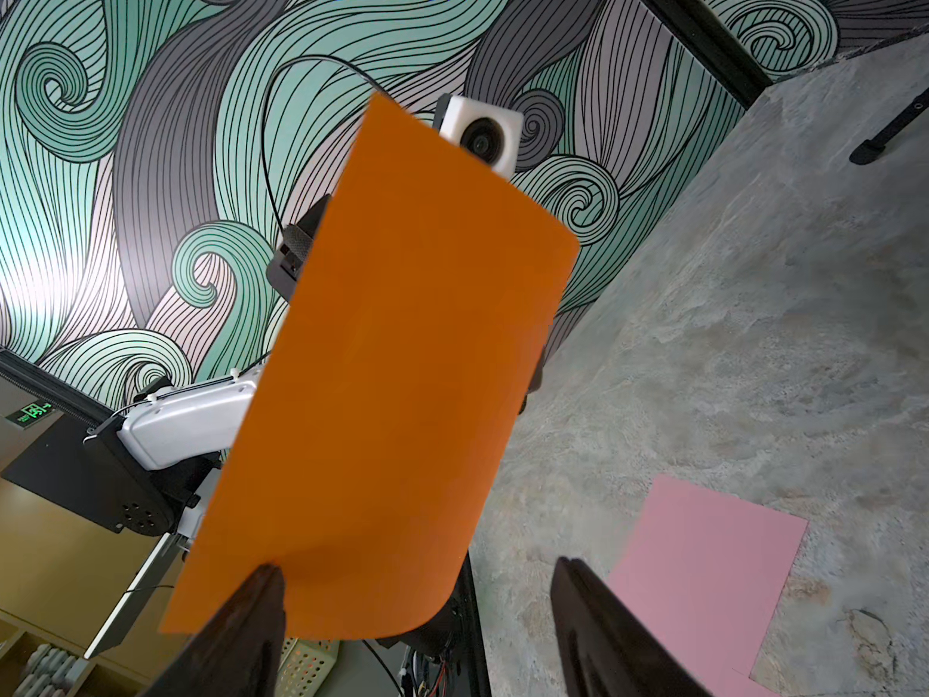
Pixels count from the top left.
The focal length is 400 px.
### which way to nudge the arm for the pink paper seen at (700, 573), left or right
Right.

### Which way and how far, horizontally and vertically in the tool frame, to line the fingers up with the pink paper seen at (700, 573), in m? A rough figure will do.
0.21 m right; 0.18 m down.

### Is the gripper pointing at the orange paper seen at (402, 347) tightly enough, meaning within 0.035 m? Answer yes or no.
No.

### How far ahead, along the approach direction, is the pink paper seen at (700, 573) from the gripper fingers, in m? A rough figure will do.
Approximately 0.14 m.

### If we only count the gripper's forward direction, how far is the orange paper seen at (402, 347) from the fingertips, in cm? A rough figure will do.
Approximately 2 cm.

